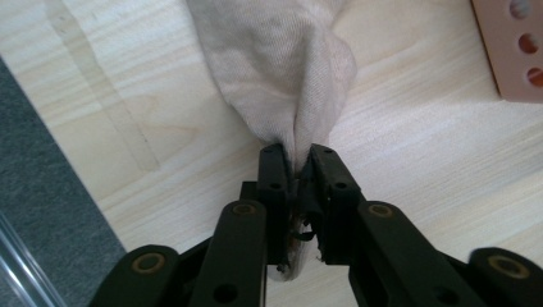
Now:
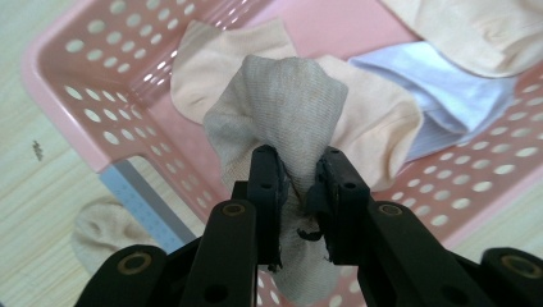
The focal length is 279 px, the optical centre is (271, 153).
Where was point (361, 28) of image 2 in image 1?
out of view
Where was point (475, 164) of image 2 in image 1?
out of view
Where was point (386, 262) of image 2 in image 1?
on the gripper
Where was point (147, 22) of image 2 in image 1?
out of view
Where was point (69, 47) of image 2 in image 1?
out of view
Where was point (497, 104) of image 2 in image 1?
out of view
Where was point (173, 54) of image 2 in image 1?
out of view
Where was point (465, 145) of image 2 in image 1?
out of view
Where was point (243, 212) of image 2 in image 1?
on the gripper
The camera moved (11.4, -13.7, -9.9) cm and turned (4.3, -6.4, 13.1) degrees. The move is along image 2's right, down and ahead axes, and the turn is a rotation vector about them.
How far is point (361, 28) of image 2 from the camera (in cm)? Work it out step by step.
In image 1: out of view, so can't triangulate
Estimated depth: about 20.9 cm
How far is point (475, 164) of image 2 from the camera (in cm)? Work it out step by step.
In image 1: out of view, so can't triangulate
Estimated depth: about 17.2 cm
